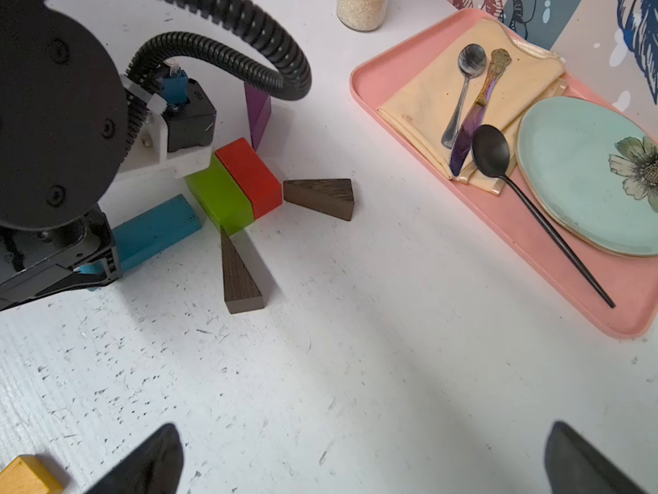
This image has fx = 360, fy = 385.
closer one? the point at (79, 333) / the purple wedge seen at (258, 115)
The point at (79, 333) is nearer.

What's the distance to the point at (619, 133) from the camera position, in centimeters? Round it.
40 cm from the camera.

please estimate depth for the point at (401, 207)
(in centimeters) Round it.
Maybe 35 cm.

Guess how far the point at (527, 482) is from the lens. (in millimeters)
I'd estimate 259 mm.

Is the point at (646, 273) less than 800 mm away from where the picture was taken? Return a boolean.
True

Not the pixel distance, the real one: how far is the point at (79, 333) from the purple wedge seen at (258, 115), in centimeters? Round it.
I'd say 22 cm.

